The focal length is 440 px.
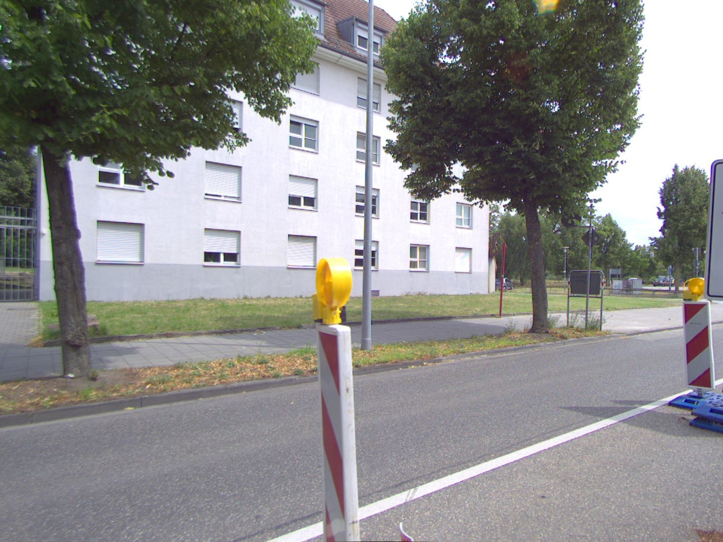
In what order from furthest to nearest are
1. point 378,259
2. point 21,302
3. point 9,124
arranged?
point 378,259 > point 21,302 > point 9,124

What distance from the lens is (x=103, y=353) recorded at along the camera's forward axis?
7.71 m

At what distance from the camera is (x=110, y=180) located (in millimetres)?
17071

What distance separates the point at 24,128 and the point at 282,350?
4.75m

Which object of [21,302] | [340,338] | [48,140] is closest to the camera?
[48,140]

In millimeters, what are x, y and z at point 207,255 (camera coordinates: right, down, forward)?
(-6526, -637, 19311)

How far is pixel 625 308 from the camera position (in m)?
19.0

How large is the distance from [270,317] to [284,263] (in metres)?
8.95

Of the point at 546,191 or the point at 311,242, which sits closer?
the point at 546,191

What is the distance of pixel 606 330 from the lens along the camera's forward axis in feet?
40.0

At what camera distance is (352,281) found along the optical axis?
2309cm

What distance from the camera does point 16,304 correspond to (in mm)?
14071

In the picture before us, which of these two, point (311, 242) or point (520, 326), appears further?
point (311, 242)

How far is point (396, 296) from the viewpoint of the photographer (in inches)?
803

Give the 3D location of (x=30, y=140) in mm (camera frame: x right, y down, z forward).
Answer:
(-3979, -1519, 5607)

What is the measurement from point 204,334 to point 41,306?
7176 mm

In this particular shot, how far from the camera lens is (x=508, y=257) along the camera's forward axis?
61.7m

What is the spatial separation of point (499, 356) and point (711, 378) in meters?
3.31

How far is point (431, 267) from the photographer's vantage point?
86.6 ft

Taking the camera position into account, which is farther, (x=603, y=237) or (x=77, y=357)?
(x=603, y=237)

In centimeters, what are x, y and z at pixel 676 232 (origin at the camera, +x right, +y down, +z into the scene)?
(3009, -352, 4095)

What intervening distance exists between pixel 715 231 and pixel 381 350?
540cm

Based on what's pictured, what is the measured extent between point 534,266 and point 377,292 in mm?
12534
